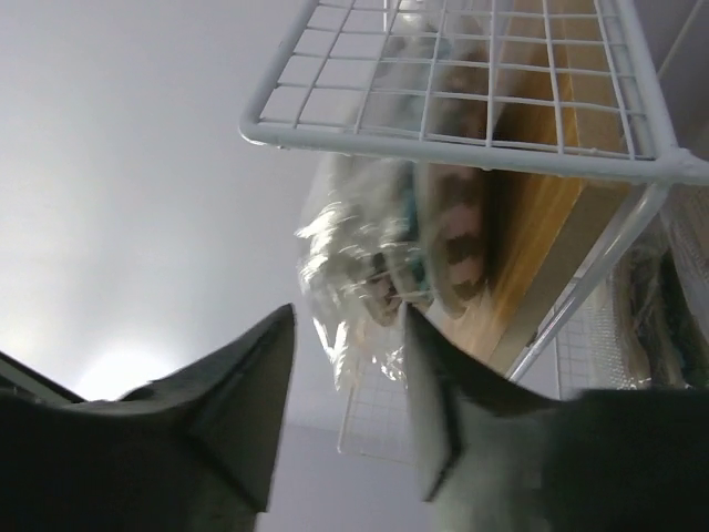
Operator: Give me the direct distance from the spot at (92, 390) to the spot at (393, 403). Give it in inches. Tell me briefly.
Robot: 32.8 in or so.
Operator: Please compare the spot at (666, 481) and the spot at (393, 403) and say which is nearer to the camera. Tell me briefly.
Robot: The nearer one is the spot at (666, 481).
Operator: the depth at the spot at (68, 131)? Give it in inches. Tell me briefly.
Robot: Roughly 15.0 in.
Operator: How far into the scene is the spot at (204, 270), counting from the camera? Give it in inches. Tell me briefly.
Robot: I'd say 20.9 in.
Operator: Depth estimate for the spot at (120, 261), please. Give it in inches. Tell me briefly.
Robot: It's 21.3 in away.
Operator: Please compare the spot at (92, 390) and the spot at (71, 94) and say which is nearer to the camera. Tell me briefly.
Robot: Going with the spot at (71, 94).
